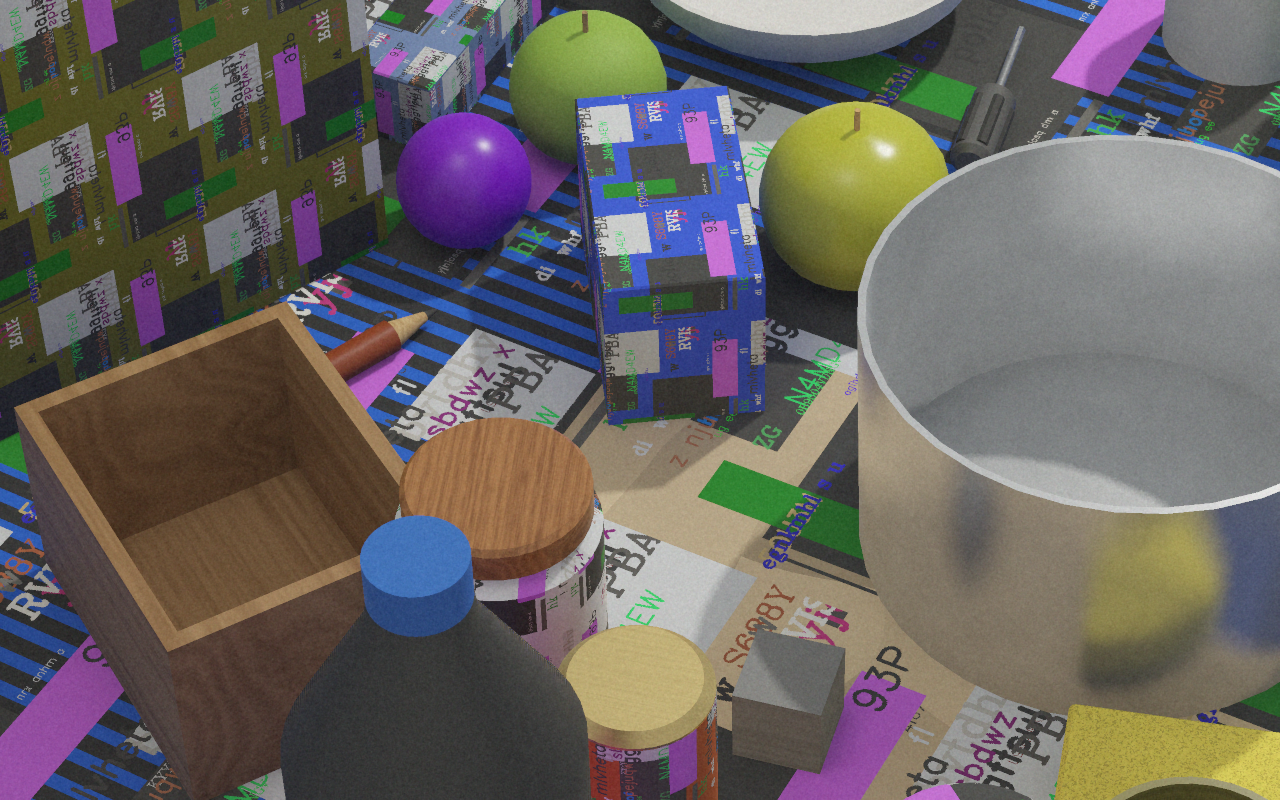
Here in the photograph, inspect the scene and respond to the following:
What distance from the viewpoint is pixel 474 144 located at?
147.5cm

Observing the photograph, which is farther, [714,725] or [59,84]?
[59,84]

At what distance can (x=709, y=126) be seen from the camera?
4.753 feet

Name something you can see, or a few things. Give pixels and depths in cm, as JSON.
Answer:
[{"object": "box", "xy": [671, 255], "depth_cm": 139.5}, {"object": "bin", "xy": [212, 530], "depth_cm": 139.5}]

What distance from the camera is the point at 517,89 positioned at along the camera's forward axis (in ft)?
4.987

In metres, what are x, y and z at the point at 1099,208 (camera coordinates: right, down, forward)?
(0.179, -0.075, 1.399)

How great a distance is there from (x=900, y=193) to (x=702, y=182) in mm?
81

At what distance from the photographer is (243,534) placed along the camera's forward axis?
4.570ft

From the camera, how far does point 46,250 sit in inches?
54.80

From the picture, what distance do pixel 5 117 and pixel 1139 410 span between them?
0.459 metres

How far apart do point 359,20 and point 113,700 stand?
290mm

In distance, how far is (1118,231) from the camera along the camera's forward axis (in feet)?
4.616

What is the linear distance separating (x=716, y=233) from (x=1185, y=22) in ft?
0.933

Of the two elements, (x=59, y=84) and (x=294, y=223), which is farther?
(x=294, y=223)

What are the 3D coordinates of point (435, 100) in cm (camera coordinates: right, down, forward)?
(-8.8, -12.9, 153.8)

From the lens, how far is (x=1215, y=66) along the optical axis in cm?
157.1

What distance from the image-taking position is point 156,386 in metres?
1.350

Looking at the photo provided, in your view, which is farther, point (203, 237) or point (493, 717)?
point (203, 237)
